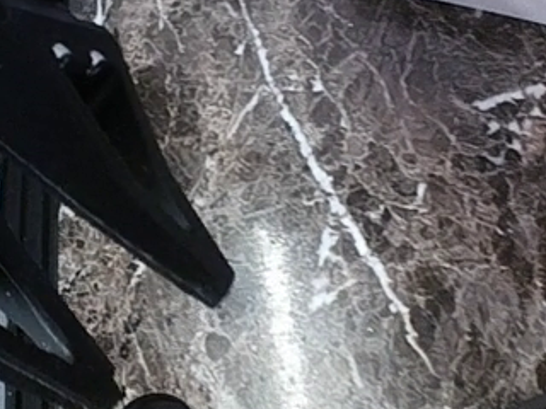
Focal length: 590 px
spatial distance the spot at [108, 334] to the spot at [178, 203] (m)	0.248
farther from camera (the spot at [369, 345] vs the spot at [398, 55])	spot at [398, 55]
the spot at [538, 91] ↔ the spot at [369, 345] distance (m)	0.149
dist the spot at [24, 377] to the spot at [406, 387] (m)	0.185
